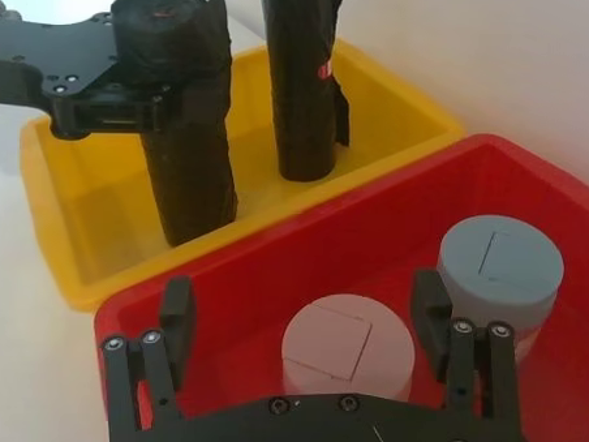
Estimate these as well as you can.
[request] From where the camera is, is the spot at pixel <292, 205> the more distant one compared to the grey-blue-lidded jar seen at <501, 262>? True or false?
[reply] True
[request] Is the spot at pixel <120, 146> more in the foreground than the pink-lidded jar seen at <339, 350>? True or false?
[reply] False
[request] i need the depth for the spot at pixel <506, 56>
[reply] 30.6 cm
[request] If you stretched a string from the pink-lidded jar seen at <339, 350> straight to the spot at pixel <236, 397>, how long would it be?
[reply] 9.8 cm
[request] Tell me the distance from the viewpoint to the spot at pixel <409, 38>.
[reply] 37.1 cm
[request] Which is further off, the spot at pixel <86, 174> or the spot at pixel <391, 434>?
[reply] The spot at pixel <86, 174>
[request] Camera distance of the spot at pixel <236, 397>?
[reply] 26.7 cm
